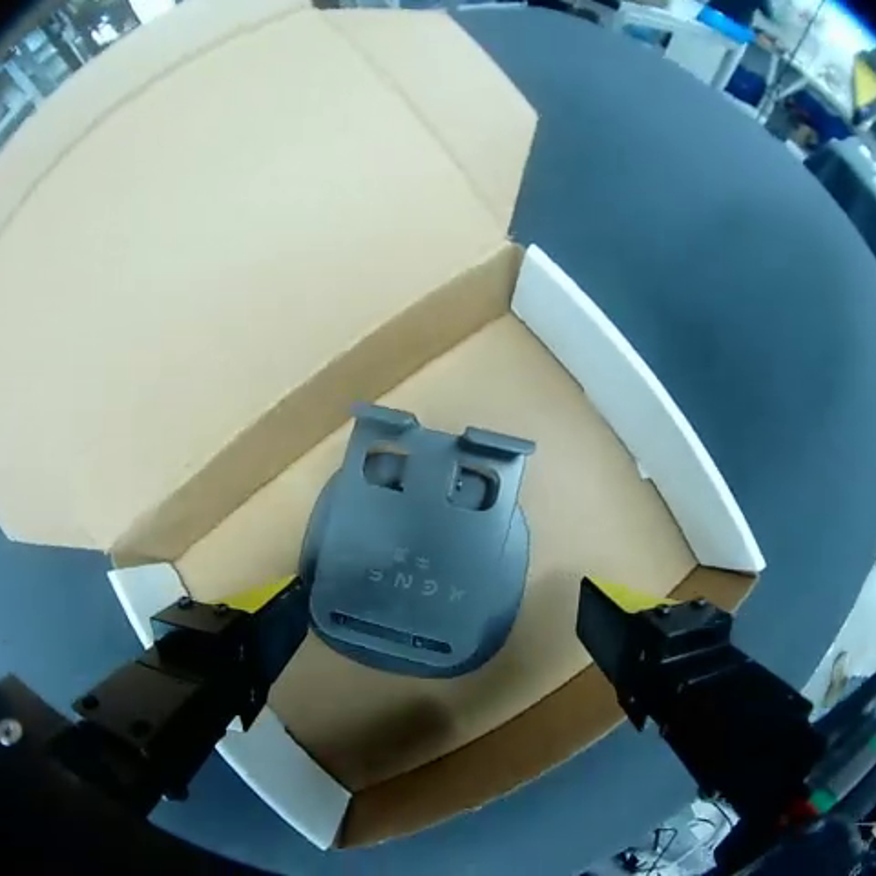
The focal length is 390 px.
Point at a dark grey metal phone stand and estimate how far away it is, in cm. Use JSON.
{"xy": [413, 564], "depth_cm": 12.6}
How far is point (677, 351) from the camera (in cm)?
15.4
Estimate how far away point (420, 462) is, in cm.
13.3
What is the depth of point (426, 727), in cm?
13.1
